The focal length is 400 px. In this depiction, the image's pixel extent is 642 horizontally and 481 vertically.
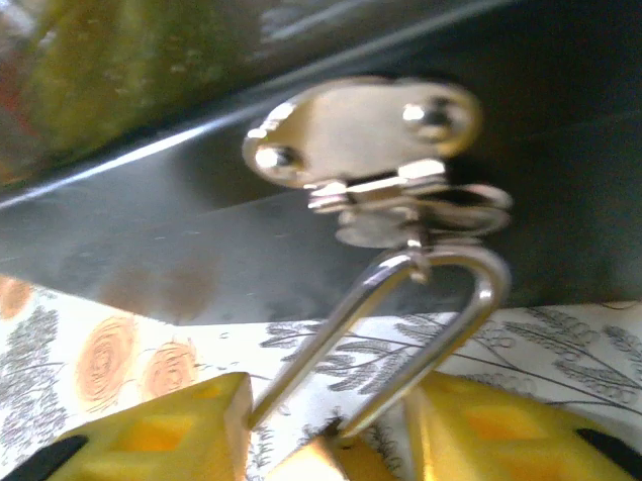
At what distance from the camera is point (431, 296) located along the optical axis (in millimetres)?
93

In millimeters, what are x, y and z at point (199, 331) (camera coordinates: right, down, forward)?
(-44, 34, 145)

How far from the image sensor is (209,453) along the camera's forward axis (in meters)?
0.062

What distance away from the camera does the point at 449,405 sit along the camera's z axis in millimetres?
71

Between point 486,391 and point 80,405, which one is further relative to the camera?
point 80,405

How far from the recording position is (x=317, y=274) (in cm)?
8.0

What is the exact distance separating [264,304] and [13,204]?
0.201 ft

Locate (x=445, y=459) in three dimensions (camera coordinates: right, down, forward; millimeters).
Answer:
(20, 36, 64)

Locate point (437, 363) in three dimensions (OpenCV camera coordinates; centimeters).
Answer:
(2.2, 2.3, 7.3)

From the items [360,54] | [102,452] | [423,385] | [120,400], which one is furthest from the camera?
[120,400]

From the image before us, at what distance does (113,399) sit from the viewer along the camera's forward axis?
0.153m

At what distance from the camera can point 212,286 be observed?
0.095 m

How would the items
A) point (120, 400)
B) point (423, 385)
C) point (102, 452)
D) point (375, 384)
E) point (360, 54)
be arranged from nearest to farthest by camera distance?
point (360, 54) → point (102, 452) → point (423, 385) → point (375, 384) → point (120, 400)

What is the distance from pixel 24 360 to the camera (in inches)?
7.69

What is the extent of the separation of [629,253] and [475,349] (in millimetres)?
43

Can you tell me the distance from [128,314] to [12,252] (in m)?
0.095

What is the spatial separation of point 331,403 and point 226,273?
51mm

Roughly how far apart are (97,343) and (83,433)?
0.402 feet

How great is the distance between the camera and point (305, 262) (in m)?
0.074

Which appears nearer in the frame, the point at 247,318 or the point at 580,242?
the point at 580,242

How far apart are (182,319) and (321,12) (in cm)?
11.8

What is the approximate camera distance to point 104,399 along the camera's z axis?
0.156 meters

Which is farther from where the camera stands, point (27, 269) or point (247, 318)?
point (247, 318)
